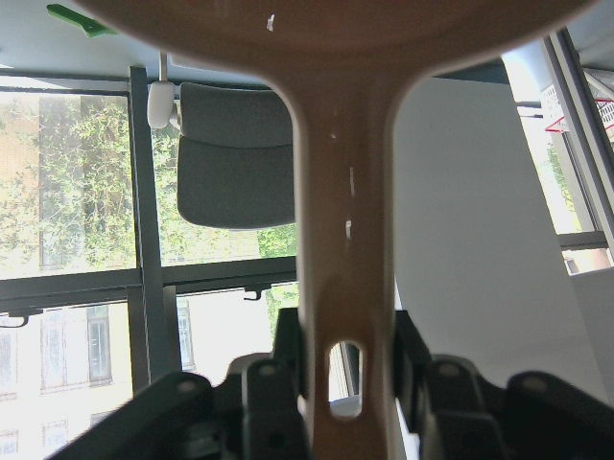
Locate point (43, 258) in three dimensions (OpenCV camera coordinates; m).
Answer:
(-0.962, 0.105, 1.592)

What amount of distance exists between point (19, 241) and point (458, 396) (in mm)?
1830

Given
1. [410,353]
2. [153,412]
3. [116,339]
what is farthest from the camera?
[116,339]

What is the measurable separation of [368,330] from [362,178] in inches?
1.81

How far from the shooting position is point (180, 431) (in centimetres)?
9.7

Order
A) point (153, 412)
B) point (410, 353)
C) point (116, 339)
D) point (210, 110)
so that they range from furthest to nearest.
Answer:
point (116, 339) → point (210, 110) → point (410, 353) → point (153, 412)

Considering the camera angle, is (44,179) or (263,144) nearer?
(263,144)

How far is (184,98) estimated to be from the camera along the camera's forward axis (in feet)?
3.739

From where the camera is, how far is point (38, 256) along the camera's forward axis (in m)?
1.590

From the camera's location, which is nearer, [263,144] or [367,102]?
[367,102]

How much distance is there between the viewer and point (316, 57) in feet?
0.442

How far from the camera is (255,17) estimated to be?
0.138 meters

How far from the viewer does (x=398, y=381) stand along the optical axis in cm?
13.4

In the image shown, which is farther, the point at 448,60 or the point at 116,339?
the point at 116,339

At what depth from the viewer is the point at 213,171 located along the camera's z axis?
119.2 centimetres

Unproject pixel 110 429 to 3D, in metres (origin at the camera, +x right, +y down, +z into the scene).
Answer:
(-0.039, 0.040, 0.087)

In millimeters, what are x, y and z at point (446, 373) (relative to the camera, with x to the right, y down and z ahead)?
(33, 35, 107)

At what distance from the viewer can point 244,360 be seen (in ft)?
0.382

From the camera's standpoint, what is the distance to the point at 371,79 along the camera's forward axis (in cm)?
13.4

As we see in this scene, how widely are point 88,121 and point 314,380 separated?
182.5cm

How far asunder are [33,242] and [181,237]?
51.7 cm

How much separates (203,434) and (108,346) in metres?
1.654

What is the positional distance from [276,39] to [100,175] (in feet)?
5.700
